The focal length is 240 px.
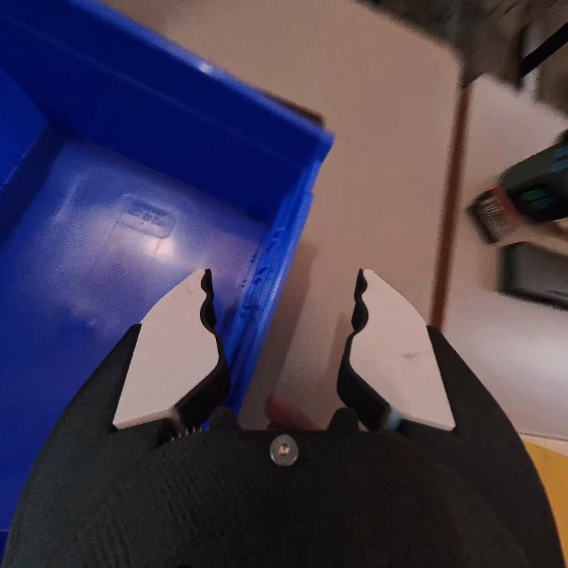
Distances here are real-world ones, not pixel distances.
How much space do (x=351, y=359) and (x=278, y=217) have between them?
0.388 feet

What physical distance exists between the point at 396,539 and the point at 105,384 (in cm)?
7.5

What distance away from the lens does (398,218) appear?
0.822ft

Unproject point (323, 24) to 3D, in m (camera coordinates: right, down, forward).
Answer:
(0.042, -0.276, 0.254)

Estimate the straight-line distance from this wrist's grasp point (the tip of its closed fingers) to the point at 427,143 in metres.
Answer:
0.255

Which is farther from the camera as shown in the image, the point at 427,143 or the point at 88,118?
the point at 427,143

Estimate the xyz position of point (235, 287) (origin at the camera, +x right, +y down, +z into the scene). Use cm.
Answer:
(-4.1, 0.3, 20.1)

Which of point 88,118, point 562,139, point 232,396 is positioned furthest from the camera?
point 562,139

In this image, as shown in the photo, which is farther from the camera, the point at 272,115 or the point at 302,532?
the point at 272,115

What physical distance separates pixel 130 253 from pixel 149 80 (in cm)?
11.5

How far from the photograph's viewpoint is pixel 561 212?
0.886 feet

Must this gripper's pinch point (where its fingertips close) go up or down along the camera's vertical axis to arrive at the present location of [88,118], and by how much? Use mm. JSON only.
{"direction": "up", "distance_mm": 105}

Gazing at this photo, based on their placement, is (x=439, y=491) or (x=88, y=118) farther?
(x=88, y=118)

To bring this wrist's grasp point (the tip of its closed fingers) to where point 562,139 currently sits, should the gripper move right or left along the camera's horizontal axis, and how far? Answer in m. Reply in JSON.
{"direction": "right", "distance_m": 0.296}

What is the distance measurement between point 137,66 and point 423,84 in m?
0.310

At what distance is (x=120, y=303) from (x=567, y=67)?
9.116 ft

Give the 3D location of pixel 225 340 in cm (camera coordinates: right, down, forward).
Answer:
(-4.7, 4.5, 19.1)

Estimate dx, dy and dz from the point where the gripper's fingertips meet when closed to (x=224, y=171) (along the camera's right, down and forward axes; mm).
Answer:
(-43, -72, 26)

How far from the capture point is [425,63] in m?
0.281

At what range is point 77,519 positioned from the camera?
0.142 ft

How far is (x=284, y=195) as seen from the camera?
0.170 meters

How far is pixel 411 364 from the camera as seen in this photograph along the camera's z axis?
7.3cm

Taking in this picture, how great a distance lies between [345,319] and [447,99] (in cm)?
29.3

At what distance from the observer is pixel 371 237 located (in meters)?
0.241

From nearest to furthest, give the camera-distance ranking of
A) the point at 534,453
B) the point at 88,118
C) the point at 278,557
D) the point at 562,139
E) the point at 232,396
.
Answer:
the point at 278,557
the point at 232,396
the point at 88,118
the point at 534,453
the point at 562,139

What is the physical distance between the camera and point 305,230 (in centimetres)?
22.5

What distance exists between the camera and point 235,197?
19.6 centimetres
